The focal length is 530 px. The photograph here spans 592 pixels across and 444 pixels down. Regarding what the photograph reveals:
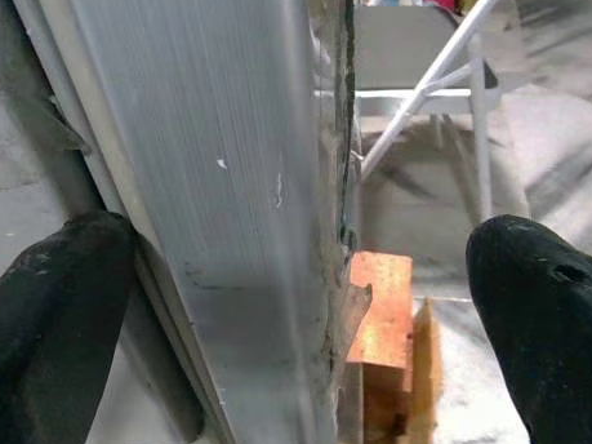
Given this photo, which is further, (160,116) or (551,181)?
(551,181)

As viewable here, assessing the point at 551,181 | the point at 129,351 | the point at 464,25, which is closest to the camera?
the point at 129,351

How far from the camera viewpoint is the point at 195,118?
77 mm

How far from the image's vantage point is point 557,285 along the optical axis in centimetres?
7.4

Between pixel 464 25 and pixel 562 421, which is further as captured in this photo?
pixel 464 25

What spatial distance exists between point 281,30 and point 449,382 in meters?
0.912

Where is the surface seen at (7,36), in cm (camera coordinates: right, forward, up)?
(-4.3, 7.5, 2.7)

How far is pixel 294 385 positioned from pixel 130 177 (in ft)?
0.211

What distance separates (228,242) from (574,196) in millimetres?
1130

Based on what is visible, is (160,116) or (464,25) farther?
(464,25)

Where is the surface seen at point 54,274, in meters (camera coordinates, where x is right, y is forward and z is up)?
(-0.033, 0.072, -0.007)

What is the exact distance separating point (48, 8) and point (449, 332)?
0.944 meters

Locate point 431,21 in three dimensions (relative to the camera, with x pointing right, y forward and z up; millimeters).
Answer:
(243, 947, 361)

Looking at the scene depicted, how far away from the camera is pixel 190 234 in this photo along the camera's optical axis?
0.093 meters

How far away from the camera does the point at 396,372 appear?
749 mm

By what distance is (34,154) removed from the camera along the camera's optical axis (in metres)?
0.085

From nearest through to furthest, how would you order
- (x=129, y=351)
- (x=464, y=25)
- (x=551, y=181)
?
1. (x=129, y=351)
2. (x=464, y=25)
3. (x=551, y=181)

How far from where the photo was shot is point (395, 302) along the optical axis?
80.7 centimetres

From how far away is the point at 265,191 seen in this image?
8.5 cm

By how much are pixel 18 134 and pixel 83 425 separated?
46mm

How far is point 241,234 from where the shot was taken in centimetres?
9.2

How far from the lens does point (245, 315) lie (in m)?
0.106
